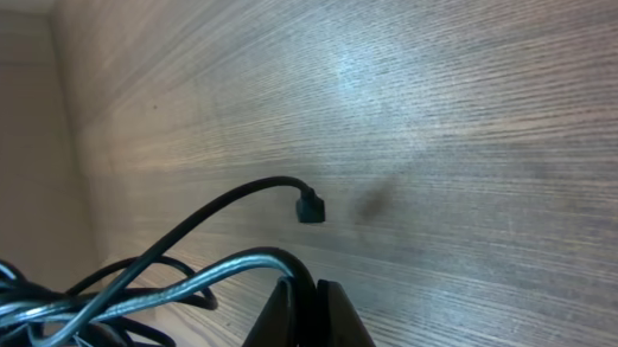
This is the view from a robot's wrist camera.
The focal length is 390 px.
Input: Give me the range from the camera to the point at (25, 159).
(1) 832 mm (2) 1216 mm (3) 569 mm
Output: 1
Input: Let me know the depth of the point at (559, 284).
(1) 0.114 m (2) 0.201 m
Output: 2
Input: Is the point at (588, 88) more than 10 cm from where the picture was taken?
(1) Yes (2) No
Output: 1
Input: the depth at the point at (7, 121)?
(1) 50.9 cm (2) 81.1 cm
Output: 2
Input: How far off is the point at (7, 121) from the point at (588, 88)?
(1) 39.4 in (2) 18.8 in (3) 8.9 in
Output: 1
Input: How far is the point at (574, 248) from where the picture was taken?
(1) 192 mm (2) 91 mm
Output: 1
